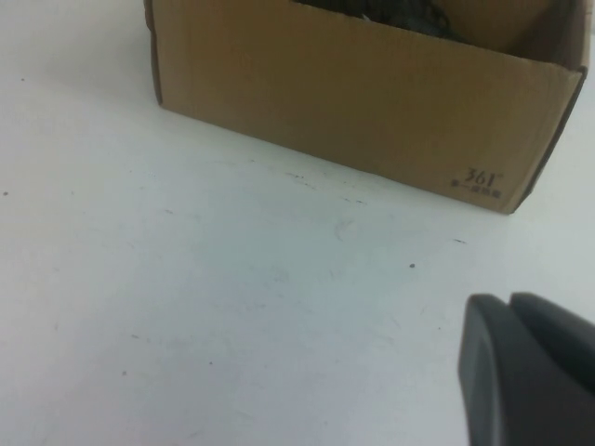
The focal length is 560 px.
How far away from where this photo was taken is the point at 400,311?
1.182 ft

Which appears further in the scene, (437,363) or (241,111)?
(241,111)

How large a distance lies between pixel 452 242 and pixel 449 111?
94 millimetres

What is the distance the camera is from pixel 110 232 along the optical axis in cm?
39.1

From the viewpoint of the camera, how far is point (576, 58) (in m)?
0.375

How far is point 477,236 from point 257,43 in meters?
0.221

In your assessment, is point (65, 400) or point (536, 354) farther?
point (65, 400)

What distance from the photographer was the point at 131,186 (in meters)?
0.428

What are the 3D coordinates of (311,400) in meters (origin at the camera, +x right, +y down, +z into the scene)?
(0.012, 0.095, 0.310)

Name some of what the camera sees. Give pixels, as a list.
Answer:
- shoe [391, 10]

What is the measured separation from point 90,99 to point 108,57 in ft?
0.261

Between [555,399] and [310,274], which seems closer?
[555,399]

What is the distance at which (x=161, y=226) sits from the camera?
0.399m

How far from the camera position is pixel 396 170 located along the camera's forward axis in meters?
0.457

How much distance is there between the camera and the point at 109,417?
29.5 centimetres

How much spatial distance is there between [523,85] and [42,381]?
1.133 ft

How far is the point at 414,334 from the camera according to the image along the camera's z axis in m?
0.348

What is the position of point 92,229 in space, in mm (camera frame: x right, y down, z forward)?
(-138, 0, 393)
